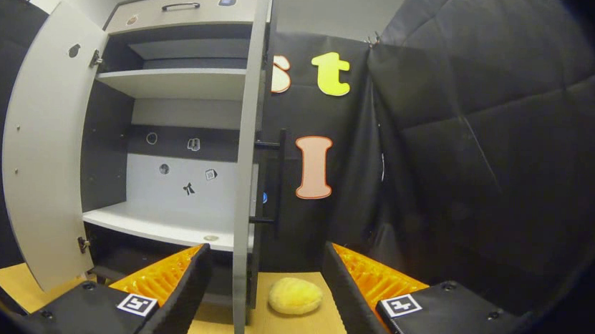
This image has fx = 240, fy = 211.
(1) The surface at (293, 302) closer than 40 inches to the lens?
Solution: yes
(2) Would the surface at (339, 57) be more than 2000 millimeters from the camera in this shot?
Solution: no
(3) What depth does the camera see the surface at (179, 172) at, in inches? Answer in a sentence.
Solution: From where the picture was taken, the surface at (179, 172) is about 25 inches away.
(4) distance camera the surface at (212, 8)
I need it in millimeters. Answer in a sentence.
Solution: The distance from the camera to the surface at (212, 8) is 446 millimeters.
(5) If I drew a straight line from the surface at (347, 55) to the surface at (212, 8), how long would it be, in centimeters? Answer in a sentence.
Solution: As the crow flies, the surface at (347, 55) to the surface at (212, 8) is 76 centimeters.
